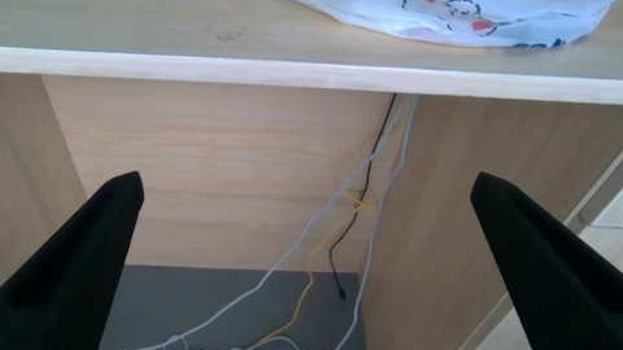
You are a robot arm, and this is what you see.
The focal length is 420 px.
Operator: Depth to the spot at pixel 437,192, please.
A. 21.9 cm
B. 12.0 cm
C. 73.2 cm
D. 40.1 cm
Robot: C
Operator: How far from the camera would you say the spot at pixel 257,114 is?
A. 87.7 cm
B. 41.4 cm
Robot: A
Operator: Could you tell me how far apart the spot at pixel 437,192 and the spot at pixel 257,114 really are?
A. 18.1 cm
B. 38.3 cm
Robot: B
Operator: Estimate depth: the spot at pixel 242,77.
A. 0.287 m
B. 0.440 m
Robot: A
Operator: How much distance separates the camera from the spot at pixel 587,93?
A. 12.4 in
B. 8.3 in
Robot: A
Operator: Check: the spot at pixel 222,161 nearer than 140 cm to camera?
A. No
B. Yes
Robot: B
